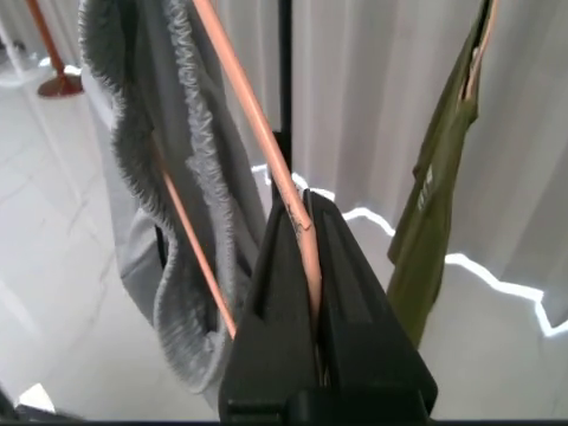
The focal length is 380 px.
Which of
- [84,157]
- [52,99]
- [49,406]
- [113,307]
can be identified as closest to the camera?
[49,406]

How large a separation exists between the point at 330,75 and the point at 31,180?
1507 mm

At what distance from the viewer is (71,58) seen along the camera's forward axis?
2578 mm

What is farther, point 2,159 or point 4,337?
point 2,159

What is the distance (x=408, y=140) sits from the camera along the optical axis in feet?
4.200

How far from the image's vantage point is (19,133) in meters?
2.127

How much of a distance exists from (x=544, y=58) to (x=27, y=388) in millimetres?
1634

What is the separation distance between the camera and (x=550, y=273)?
117.4 centimetres

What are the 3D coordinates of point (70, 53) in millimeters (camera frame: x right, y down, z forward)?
(-1490, -1111, 2574)

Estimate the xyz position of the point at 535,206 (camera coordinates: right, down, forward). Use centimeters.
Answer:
(70.9, -1.9, 109.3)

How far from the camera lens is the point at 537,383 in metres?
1.076

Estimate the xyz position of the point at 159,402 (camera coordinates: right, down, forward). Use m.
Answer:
(-0.351, 0.532, 1.050)

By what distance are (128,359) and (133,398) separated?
0.124 metres

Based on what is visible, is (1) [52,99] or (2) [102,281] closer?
(2) [102,281]

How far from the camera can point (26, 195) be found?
5.648ft

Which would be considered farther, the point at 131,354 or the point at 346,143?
the point at 346,143

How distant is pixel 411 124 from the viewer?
124.2 cm

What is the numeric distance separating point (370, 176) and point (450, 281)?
470mm

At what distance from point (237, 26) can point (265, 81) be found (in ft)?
0.747

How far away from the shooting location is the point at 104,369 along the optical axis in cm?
111.8

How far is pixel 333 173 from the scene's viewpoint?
1.572 metres

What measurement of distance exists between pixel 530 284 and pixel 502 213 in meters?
0.271

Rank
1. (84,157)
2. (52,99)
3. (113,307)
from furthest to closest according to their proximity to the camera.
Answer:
(52,99) > (84,157) > (113,307)
